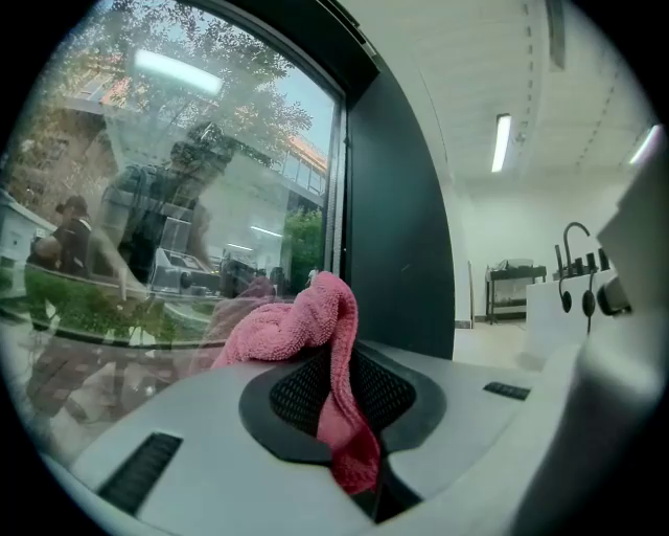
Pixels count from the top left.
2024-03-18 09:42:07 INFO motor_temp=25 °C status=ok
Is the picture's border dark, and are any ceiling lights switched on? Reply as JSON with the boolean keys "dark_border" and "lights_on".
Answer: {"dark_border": true, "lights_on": true}
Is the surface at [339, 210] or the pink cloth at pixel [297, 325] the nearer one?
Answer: It's the pink cloth at pixel [297, 325].
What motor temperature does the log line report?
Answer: 25 °C
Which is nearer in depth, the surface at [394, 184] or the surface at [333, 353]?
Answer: Looks like the surface at [333, 353].
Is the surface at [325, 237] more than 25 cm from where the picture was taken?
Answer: No
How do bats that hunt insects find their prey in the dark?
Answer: They make high-pitched calls and listen for the echoes.
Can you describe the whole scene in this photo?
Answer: A fisheye view shows a fuzzy cloth held in the dark gripper, next to a large window. Trees, buildings and reflections show in the glass. On the right is a bright room with white walls, ceiling lights and a headset hanging up.
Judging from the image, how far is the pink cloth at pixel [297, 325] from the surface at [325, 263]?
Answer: Roughly 8.1 cm.
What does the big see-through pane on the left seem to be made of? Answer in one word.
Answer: Glass
